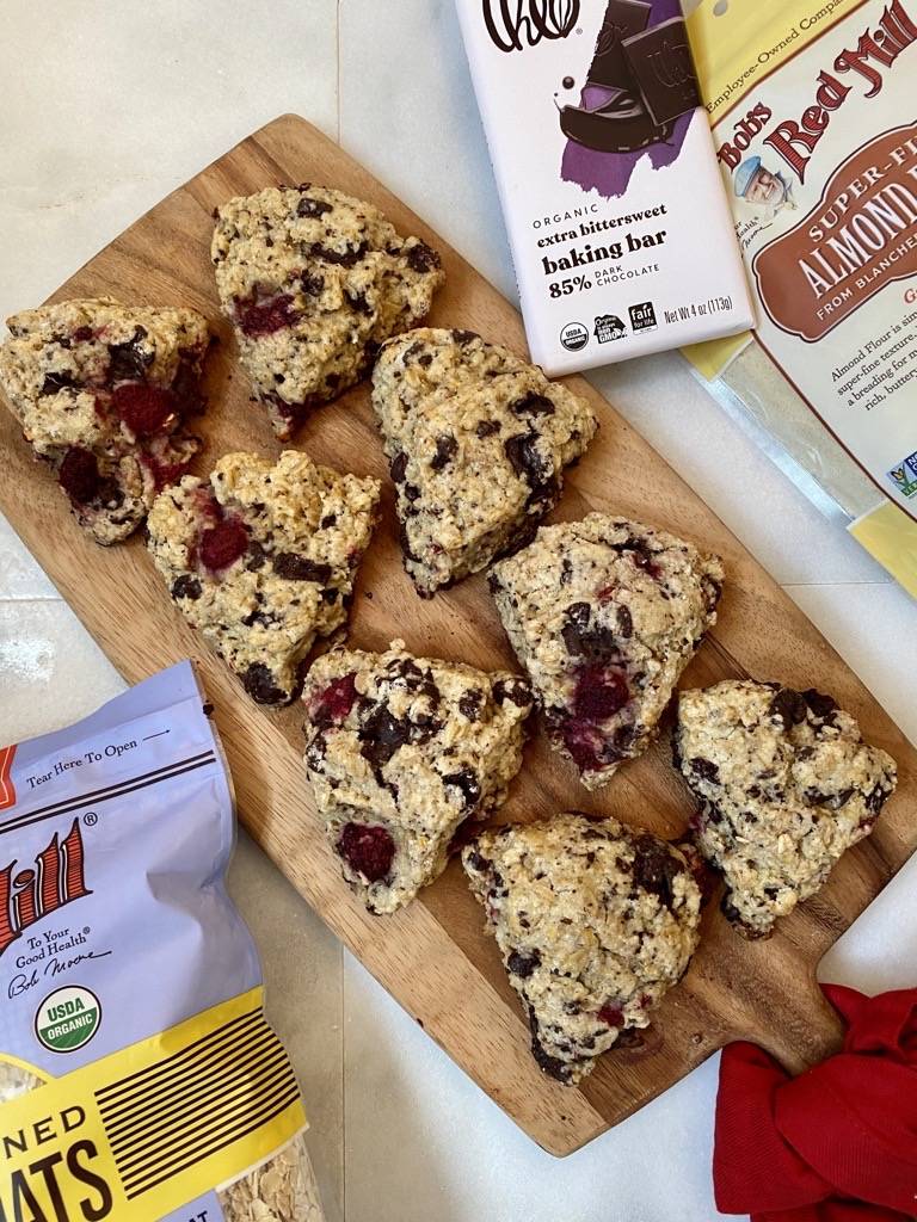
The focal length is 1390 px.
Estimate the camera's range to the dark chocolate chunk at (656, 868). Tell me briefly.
The camera is 479 mm from the dark chocolate chunk at (656, 868).
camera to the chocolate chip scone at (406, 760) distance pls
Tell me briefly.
It's about 475 mm away.
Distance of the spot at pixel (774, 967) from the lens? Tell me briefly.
Close to 500 mm.
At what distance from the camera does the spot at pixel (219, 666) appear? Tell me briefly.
About 508 mm from the camera.
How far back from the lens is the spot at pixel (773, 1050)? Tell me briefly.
500 mm, roughly.
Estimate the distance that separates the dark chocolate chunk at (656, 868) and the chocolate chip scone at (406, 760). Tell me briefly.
It's about 94 mm.
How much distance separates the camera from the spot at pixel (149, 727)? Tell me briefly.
Roughly 495 mm from the viewpoint.
